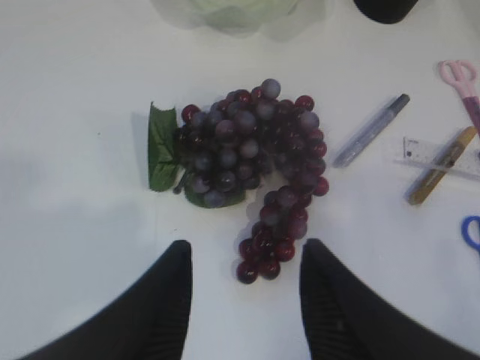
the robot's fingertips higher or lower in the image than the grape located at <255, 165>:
lower
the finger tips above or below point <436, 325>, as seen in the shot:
above
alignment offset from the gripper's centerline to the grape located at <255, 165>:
0.4in right, 1.7in down
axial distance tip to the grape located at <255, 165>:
8.1in
